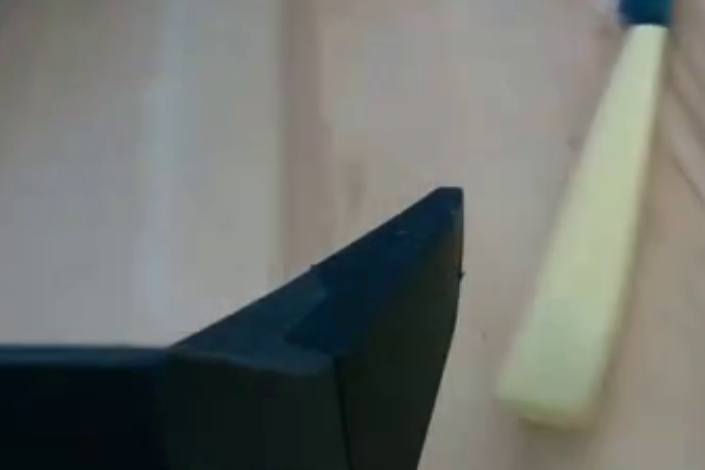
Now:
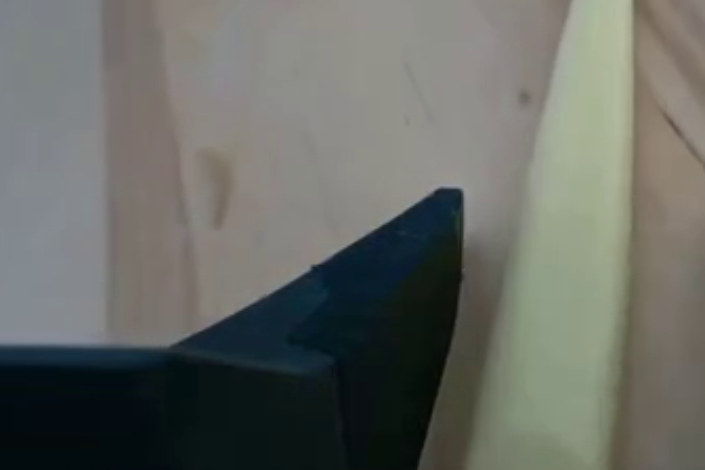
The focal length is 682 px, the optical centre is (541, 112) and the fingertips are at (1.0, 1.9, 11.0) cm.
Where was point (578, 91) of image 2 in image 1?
[611, 139]
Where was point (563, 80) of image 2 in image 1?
[601, 131]
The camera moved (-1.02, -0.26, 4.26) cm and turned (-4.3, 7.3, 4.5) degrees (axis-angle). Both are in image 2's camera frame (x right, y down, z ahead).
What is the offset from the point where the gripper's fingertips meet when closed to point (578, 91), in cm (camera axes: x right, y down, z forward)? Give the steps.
In image 1: (611, 139)
Lens distortion: small
With the camera's turn undone = (611, 139) rotated by (4.3, -7.3, -4.5) degrees = (524, 86)
Shift in x = 524 − 578 = -54 px
Pixels from centre = 524 − 541 = -17 px
Depth = (focal length × move right − pixels from centre × move ahead) ÷ shift = (682 × (-1.02) − (-17) × 4.26) ÷ (-54) = (-695.64 − (-72.42)) ÷ (-54) = -623.22 ÷ (-54) = 11.5 cm
Right of the camera = (x − centre x) × depth ÷ focal length = (578 − 541) × 11.5 ÷ 682 = 0.6 cm
Down from the camera = (y − centre y) × depth ÷ focal length = (91 − 112) × 11.5 ÷ 682 = -0.4 cm
From the fingertips = (right, down, depth) − fingertips = (0.6, -0.4, 11.5) − (1.0, 1.9, 11.0) = (-0.4, -2.3, 0.5) cm
Between the fingers? no
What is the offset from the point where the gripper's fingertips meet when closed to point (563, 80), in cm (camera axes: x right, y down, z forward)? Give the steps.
In image 1: (601, 131)
Lens distortion: small
With the camera's turn undone = (601, 131) rotated by (4.3, -7.3, -4.5) degrees = (513, 78)
Shift in x = 513 − 563 = -50 px
Pixels from centre = 513 − 541 = -28 px
Depth = (focal length × move right − pixels from centre × move ahead) ÷ shift = (682 × (-1.02) − (-28) × 4.26) ÷ (-50) = (-695.64 − (-119.28)) ÷ (-50) = -576.36 ÷ (-50) = 11.5 cm
Right of the camera = (x − centre x) × depth ÷ focal length = (563 − 541) × 11.5 ÷ 682 = 0.4 cm
Down from the camera = (y − centre y) × depth ÷ focal length = (80 − 112) × 11.5 ÷ 682 = -0.5 cm
From the fingertips = (right, down, depth) − fingertips = (0.4, -0.5, 11.5) − (1.0, 1.9, 11.0) = (-0.6, -2.4, 0.5) cm
Between the fingers? no
